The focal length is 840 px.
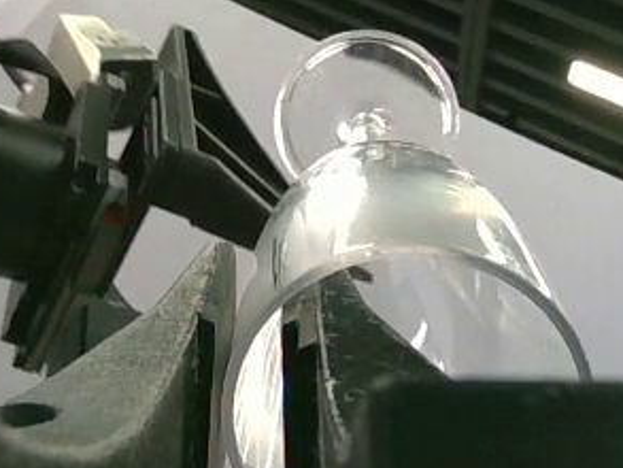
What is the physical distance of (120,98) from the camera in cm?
31.3

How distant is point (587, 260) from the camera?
2.460 ft

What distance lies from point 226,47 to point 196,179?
668 mm

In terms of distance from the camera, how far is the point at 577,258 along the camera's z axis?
29.58 inches

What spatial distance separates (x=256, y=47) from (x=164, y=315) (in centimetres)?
80.8

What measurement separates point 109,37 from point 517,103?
2430mm

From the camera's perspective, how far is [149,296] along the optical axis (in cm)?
77.6

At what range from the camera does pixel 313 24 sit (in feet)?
9.197

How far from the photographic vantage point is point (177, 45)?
0.980 feet

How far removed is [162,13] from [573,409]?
92.3cm

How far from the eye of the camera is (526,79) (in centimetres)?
255.2

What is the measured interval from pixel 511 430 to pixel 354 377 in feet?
0.167

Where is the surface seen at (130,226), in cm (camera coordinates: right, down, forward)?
(-5.4, -0.2, 25.2)

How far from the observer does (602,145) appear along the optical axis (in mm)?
2611

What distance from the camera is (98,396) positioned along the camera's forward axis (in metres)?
0.078

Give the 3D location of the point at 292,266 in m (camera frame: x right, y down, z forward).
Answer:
(-0.003, 0.005, 0.124)

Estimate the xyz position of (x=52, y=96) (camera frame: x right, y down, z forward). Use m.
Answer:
(-0.108, -0.057, 0.344)
